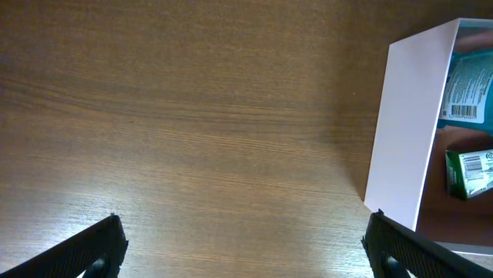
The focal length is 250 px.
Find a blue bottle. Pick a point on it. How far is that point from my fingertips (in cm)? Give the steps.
Where the fingertips would meet: pixel (244, 228), depth ≈ 9.5 cm
Blue bottle: pixel (466, 110), depth ≈ 20.7 cm
Forward = object depth - fingertip depth = 20.7 - 9.5 = 11.2 cm
Right of the fingertips ≈ 18.4 cm
Down from the fingertips ≈ -5.8 cm
Total distance = sqrt(forward^2 + right^2 + down^2) = sqrt(11.2^2 + 18.4^2 + (-5.8)^2) = 22.3 cm
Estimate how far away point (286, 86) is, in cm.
29.0
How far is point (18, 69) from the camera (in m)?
0.292
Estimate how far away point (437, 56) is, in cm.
20.2
